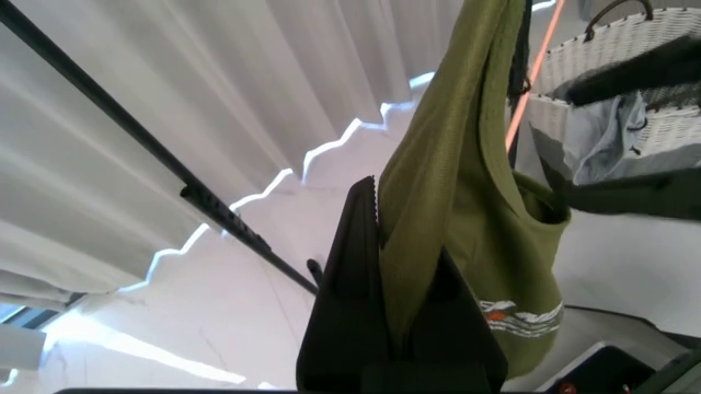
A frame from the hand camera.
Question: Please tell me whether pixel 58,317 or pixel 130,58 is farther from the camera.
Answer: Pixel 58,317.

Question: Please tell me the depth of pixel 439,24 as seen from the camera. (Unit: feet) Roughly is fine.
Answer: 5 feet.

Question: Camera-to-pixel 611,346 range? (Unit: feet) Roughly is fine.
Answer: 2 feet.

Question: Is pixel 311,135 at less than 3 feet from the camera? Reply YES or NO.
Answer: NO.

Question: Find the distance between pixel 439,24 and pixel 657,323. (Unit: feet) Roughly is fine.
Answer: 4 feet.

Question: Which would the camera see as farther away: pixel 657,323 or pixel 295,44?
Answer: Pixel 295,44.

